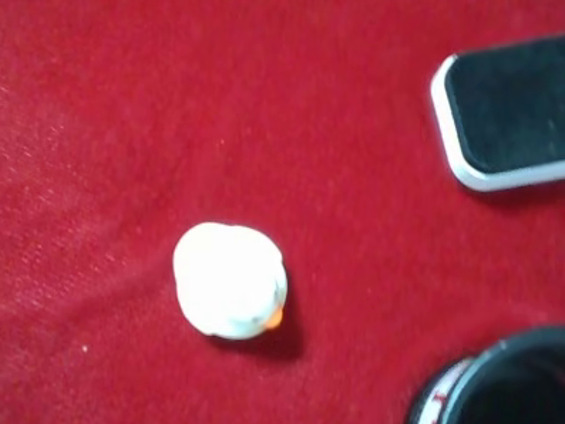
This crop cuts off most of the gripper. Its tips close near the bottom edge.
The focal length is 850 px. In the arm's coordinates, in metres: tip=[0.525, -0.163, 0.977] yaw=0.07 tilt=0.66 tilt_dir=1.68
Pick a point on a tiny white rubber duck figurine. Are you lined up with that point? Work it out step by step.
Tiny white rubber duck figurine: at (228, 266)
Spot straight below the gripper: (309, 412)
Offset right in the picture: about -0.031 m
Offset up in the picture: about 0.056 m
Picture right, in the arm's axes = (cos(yaw), sin(yaw)) = (cos(0.07), sin(0.07)) = (0.998, 0.070)
Picture up, in the arm's axes = (-sin(yaw), cos(yaw)) = (-0.070, 0.998)
Move = offset right * picture right + offset up * picture up = -0.031 * (0.998, 0.070) + 0.056 * (-0.070, 0.998) = (-0.035, 0.054) m
New position = tip + move = (0.525, -0.163) + (-0.035, 0.054) = (0.490, -0.109) m
Length of the move = sqrt((-0.035)^2 + 0.054^2) = 0.064 m
Lined up (within 0.02 m)? 0.064 >= 0.02, so no
